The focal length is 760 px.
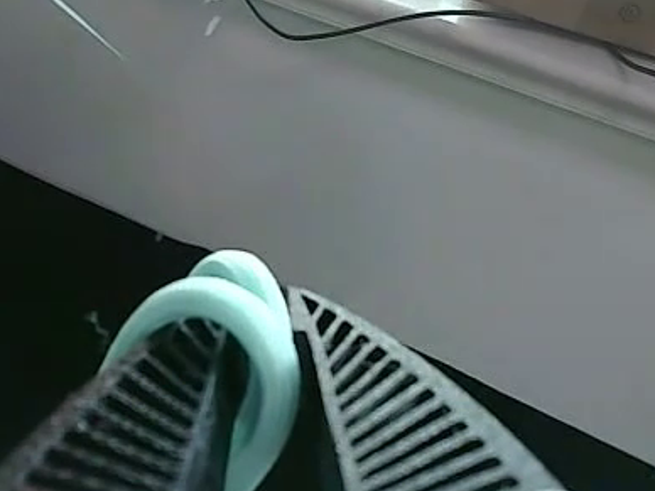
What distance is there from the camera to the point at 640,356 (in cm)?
48.6

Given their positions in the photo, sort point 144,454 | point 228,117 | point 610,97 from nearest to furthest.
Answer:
point 144,454 → point 610,97 → point 228,117

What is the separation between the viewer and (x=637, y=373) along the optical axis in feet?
1.621

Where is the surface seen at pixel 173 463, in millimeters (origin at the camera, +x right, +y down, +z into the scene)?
(-19, 26, 96)

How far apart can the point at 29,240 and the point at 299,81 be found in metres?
0.321

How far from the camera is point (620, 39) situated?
0.400 m

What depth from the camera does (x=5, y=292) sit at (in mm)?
618

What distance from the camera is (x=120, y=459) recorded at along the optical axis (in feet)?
0.309

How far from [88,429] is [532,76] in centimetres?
35.4

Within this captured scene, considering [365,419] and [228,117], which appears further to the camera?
[228,117]

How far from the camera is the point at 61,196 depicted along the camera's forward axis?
2.362 ft

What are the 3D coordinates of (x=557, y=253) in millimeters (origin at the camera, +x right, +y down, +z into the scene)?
(142, 5, 470)

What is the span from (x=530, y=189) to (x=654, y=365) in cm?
14.1

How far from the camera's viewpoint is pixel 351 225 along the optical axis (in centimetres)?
53.8

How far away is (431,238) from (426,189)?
0.127 feet

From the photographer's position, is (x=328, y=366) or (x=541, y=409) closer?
(x=328, y=366)

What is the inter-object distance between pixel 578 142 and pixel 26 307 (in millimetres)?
434

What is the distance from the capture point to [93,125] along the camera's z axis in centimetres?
62.2

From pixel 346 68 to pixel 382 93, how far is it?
0.089ft

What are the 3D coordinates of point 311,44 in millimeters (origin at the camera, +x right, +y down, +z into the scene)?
(-10, -124, 463)

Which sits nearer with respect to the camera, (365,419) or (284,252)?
(365,419)

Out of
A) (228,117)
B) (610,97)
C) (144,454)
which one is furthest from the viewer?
(228,117)

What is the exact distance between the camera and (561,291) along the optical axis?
485 millimetres
